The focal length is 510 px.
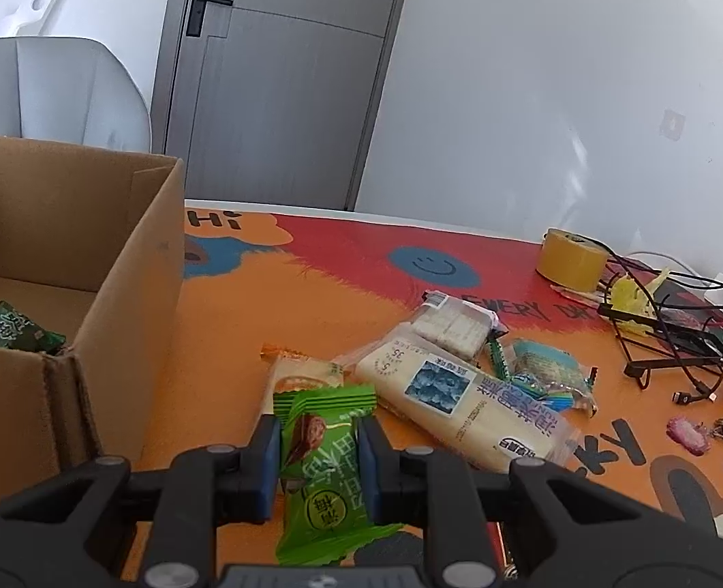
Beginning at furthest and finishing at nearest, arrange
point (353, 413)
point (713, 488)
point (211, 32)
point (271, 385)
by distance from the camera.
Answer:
point (211, 32), point (713, 488), point (271, 385), point (353, 413)

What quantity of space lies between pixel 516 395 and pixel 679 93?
32.96 inches

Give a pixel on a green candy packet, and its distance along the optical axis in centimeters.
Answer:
(325, 475), 13.8 centimeters

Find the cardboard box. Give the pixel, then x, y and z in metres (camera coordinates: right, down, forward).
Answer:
[124,267], at (-0.079, -0.009, 0.156)

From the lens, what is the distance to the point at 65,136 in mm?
767

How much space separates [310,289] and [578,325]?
0.867 ft

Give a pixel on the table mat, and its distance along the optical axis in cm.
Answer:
(260, 288), 37.3 cm

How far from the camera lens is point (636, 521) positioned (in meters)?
0.067

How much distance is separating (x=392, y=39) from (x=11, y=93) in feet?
4.961

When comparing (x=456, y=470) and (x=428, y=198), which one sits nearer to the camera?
(x=456, y=470)

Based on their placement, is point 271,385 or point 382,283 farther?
point 382,283

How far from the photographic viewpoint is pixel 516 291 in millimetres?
495

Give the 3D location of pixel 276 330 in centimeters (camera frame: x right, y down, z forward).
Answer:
(-5.6, 2.4, 32.8)

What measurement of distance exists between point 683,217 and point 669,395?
0.551 metres

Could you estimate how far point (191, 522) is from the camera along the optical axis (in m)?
0.070

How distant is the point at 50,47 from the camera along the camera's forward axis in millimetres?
717

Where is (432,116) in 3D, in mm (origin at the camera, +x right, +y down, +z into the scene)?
(236, -574, 1574)

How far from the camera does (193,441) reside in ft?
0.731

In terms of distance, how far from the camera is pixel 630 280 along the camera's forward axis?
487 millimetres

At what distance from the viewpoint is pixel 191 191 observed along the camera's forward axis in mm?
1857
